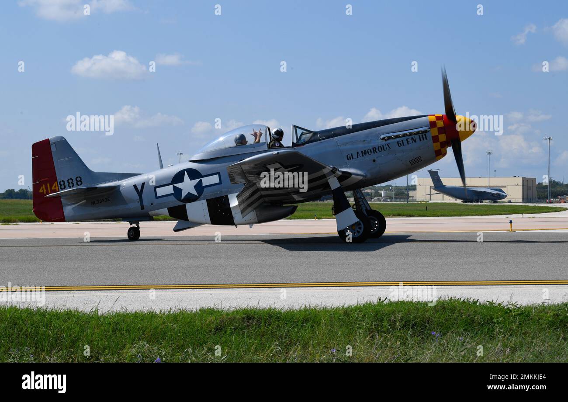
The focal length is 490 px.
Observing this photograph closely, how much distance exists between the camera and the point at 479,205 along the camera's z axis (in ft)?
252

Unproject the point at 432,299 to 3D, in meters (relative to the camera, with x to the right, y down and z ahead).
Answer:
(1.92, 1.28, 6.40)

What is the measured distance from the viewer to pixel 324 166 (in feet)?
44.7

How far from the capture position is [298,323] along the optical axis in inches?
211

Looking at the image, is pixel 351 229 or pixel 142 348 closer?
pixel 142 348

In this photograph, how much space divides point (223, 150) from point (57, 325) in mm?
10961

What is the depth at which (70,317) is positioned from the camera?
5.57 metres

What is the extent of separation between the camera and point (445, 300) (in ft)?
20.4

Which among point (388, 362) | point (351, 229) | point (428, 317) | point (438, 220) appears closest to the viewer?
point (388, 362)

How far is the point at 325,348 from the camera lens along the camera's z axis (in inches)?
186

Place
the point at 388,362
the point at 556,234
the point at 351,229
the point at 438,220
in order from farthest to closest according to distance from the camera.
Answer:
1. the point at 438,220
2. the point at 556,234
3. the point at 351,229
4. the point at 388,362

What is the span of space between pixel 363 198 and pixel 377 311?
10539 millimetres

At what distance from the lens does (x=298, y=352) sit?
464cm

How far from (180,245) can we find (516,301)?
35.3ft

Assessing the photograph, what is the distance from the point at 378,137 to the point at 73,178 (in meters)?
10.6

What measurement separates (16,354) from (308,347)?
2726 millimetres

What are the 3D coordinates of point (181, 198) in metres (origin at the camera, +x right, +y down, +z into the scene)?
(-3.32, -0.09, 16.09)

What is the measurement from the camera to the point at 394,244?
45.8 ft

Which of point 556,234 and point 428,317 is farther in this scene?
point 556,234

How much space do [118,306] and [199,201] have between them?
940cm

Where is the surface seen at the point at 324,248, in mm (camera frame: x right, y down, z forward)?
(1117, 1308, 13531)

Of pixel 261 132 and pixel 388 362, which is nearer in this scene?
pixel 388 362

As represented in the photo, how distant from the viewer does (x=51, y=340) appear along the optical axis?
4.94m
